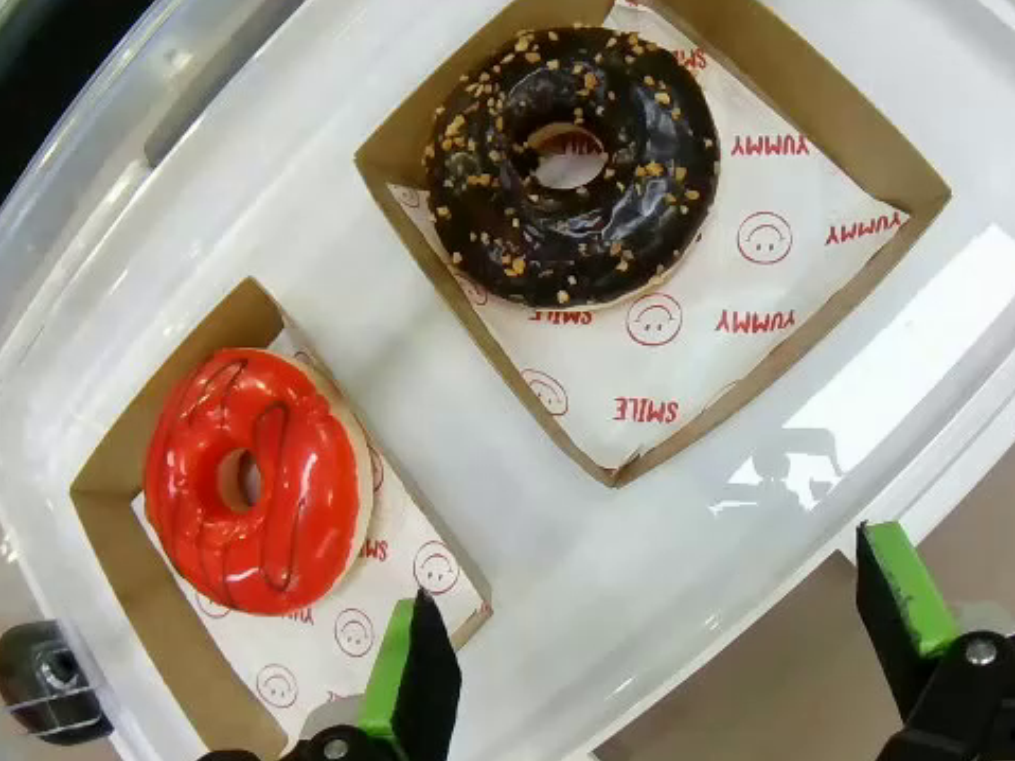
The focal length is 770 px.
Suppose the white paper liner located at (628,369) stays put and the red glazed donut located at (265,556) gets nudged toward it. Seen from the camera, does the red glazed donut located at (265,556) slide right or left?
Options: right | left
right
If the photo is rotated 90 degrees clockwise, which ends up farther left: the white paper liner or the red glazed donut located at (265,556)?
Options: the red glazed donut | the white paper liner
the red glazed donut
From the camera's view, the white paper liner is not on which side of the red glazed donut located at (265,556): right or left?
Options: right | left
left
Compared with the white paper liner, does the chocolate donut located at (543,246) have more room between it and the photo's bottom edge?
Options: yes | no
yes
